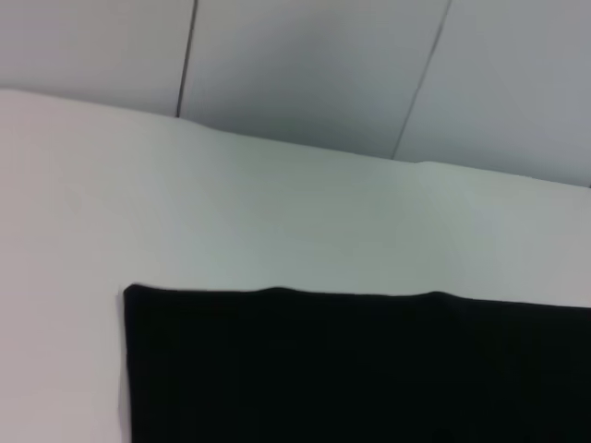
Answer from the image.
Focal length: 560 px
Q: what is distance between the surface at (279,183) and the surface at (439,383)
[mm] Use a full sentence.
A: Measured point to point, the surface at (279,183) and the surface at (439,383) are 338 mm apart.
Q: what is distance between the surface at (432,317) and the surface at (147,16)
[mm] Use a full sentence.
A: Measured point to point, the surface at (432,317) and the surface at (147,16) are 542 mm apart.
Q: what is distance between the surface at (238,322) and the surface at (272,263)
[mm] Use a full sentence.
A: Measured point to point, the surface at (238,322) and the surface at (272,263) are 107 mm apart.
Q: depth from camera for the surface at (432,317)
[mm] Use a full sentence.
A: The scene depth at the surface at (432,317) is 480 mm.
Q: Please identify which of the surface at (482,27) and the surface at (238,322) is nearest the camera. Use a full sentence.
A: Between the surface at (482,27) and the surface at (238,322), the lens is nearest to the surface at (238,322).
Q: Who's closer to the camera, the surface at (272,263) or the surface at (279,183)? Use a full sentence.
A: Between the surface at (272,263) and the surface at (279,183), the one more in the foreground is the surface at (272,263).
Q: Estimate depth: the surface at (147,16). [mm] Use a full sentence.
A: The surface at (147,16) appears at a camera distance of 749 mm.
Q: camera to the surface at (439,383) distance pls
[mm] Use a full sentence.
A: The picture puts the surface at (439,383) at a depth of 407 mm.
